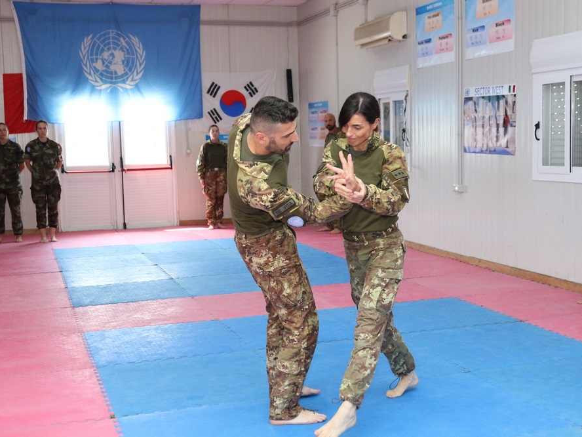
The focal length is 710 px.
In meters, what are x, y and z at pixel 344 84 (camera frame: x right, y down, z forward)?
(0.89, -2.22, 11.79)

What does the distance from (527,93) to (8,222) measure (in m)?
8.99

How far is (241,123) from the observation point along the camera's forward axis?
366 centimetres

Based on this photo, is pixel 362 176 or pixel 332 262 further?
pixel 332 262

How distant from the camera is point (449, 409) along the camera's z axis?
3.95m

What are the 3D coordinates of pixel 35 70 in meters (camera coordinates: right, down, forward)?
(-4.36, -2.52, 12.18)

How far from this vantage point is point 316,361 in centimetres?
487

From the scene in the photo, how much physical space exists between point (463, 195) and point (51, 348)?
5225 mm

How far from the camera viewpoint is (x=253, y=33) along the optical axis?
1360 cm

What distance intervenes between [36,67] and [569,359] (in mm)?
10298

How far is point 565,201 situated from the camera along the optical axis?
6.86 meters

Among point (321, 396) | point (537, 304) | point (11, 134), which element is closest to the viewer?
point (321, 396)

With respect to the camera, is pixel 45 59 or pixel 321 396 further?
pixel 45 59

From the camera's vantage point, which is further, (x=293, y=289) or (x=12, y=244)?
(x=12, y=244)

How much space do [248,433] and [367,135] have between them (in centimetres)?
167

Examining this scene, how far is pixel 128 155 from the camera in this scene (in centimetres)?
1304

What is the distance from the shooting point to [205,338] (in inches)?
219

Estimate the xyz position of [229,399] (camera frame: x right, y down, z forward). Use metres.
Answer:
(-0.37, 1.07, 4.20)

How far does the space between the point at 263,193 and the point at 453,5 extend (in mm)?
6132

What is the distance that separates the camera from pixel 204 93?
522 inches

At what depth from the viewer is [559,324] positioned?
568cm

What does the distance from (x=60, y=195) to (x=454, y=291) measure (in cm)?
697

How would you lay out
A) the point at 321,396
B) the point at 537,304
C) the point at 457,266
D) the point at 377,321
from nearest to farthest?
the point at 377,321, the point at 321,396, the point at 537,304, the point at 457,266
